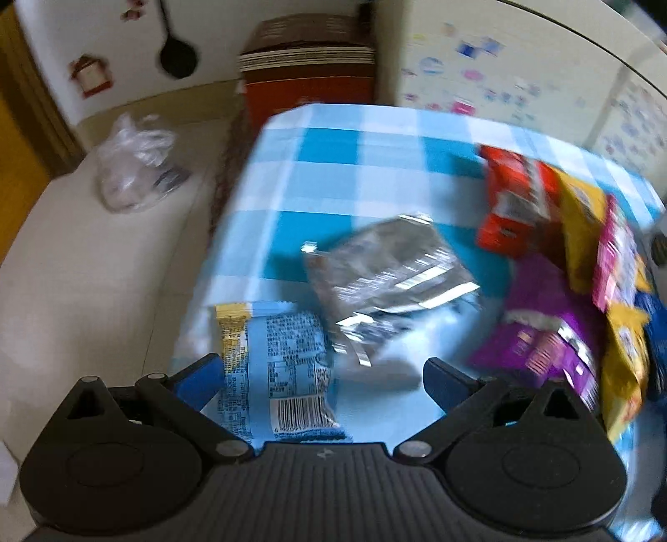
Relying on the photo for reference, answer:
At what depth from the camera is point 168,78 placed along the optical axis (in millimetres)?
651

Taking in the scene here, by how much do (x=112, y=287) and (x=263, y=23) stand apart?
2.068 feet

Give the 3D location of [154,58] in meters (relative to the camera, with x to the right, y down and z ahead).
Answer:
(-0.471, -0.625, 0.588)

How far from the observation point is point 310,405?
5.36 inches

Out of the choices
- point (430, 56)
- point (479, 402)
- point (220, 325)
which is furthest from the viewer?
point (430, 56)

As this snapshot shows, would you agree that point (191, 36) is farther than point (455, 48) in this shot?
Yes

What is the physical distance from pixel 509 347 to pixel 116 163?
69.0 centimetres

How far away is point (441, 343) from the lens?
16.2 cm

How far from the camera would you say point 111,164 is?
0.49 m

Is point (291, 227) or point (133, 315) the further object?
point (133, 315)

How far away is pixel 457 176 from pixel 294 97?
34.2 centimetres

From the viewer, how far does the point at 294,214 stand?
0.21m

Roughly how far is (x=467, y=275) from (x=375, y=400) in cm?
8.1

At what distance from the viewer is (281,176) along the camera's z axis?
233mm

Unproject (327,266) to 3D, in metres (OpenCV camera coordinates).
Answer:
(0.001, -0.009, 0.156)

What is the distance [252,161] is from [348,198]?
93 millimetres

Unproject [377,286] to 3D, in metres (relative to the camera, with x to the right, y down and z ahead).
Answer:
(0.026, 0.001, 0.149)

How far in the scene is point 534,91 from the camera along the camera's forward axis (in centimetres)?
22.7

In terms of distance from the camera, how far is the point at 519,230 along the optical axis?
0.17 m

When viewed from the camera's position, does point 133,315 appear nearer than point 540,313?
No

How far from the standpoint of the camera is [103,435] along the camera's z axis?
0.179 feet

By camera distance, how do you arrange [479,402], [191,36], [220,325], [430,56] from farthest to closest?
[191,36], [430,56], [220,325], [479,402]

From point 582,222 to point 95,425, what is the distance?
0.23 meters
